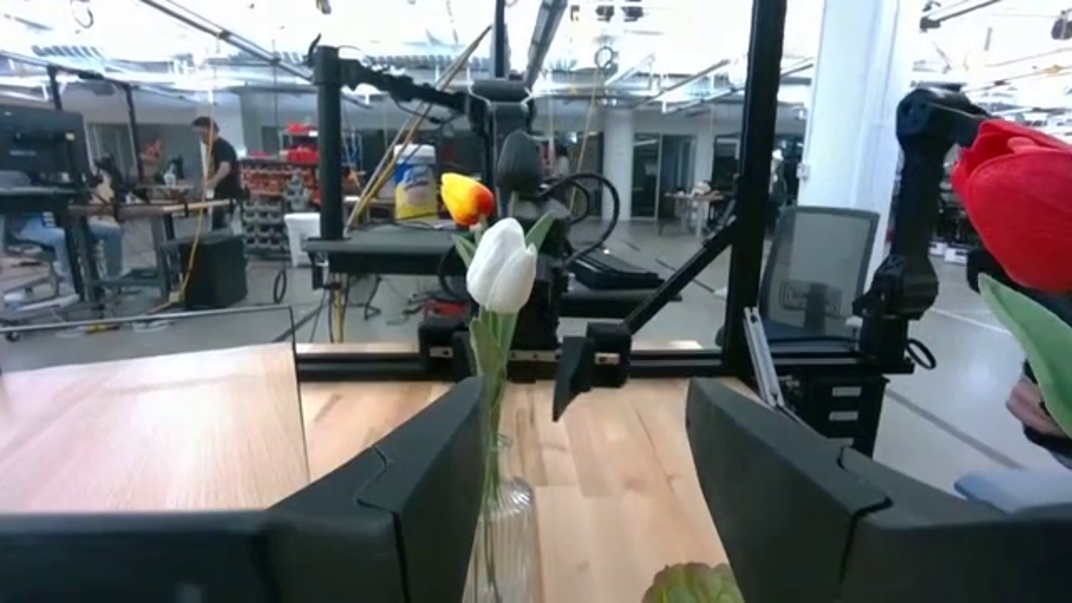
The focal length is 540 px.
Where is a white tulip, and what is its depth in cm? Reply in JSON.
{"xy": [499, 275], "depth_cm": 27.4}
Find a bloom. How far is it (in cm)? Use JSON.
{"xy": [466, 195], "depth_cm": 39.3}
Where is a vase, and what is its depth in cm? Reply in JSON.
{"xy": [496, 543], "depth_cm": 36.8}
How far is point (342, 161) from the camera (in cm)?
106.2
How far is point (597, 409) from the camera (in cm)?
66.3
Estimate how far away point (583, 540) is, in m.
0.434
